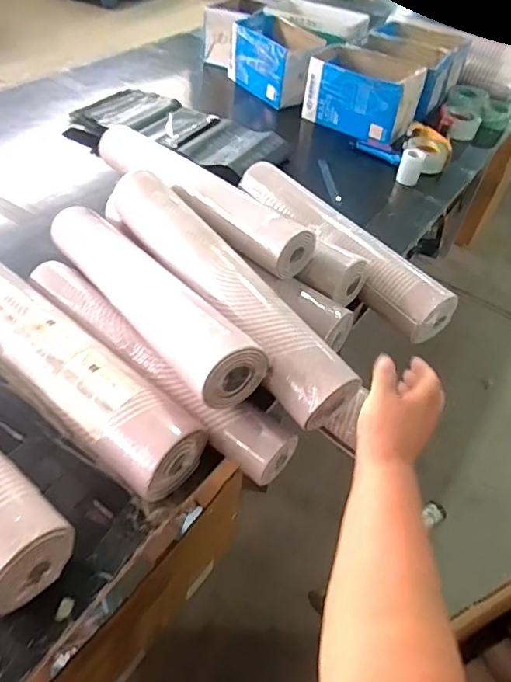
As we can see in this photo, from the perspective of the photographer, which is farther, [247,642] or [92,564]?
[247,642]

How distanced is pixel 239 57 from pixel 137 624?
5.181ft

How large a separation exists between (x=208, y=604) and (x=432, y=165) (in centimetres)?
130.1

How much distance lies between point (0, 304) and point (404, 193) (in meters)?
0.945

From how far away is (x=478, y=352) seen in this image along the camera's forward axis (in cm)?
218.3

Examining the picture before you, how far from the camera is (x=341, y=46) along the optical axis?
140.7cm

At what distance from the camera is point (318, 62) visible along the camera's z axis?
4.261 ft

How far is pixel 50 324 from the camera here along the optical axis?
0.658 meters

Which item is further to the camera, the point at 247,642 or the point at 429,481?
the point at 429,481

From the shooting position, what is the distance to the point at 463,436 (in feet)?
6.541

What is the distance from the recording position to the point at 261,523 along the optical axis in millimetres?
1394

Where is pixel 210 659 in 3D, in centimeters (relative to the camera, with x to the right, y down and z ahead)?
(-11.5, 81.8, 123.5)

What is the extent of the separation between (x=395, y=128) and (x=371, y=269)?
2.277ft

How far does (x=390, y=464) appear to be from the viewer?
0.446m

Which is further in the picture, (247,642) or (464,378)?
(464,378)

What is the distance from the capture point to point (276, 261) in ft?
2.382

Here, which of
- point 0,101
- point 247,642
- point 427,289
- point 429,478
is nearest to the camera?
point 427,289

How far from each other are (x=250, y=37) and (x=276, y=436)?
1.328 m

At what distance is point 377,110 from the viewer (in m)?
1.293

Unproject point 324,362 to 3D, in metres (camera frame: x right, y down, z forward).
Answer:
(0.082, 0.025, 0.575)

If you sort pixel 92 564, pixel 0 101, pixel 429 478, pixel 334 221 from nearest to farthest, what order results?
pixel 92 564 < pixel 334 221 < pixel 0 101 < pixel 429 478

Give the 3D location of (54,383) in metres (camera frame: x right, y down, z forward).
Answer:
(-0.257, 0.054, 0.615)

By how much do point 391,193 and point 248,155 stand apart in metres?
0.384
